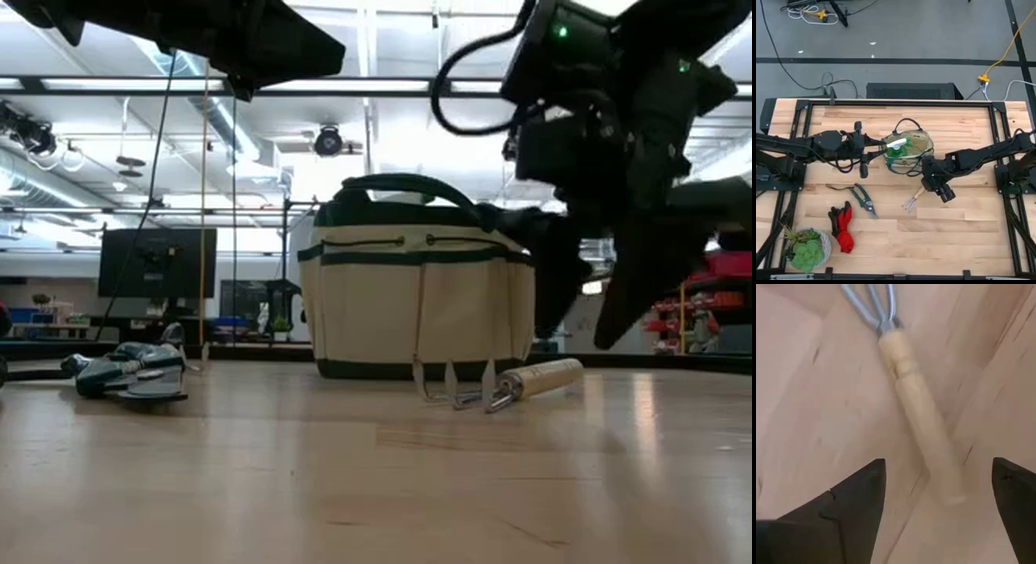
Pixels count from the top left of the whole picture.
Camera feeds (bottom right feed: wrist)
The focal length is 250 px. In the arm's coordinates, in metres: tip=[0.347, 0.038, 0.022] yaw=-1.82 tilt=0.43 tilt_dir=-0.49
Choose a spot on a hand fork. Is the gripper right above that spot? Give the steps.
Hand fork: pixel (918, 417)
Where the gripper would land: (934, 464)
Error right in the image ≈ -0.008 m
Error up in the image ≈ 0.024 m
Image right, in the arm's axes = (cos(yaw), sin(yaw)) = (cos(-1.82), sin(-1.82)) = (-0.247, -0.969)
Image up, in the arm's axes = (-sin(yaw), cos(yaw)) = (0.969, -0.247)
Move = error right * image right + error up * image up = -0.008 * (-0.247, -0.969) + 0.024 * (0.969, -0.247) = (0.025, 0.002) m
New position = tip + move = (0.347, 0.038) + (0.025, 0.002) = (0.372, 0.040) m
Length of the move = sqrt(0.025^2 + 0.002^2) = 0.025 m
Lined up (within 0.02 m)? 0.025 >= 0.02, so no
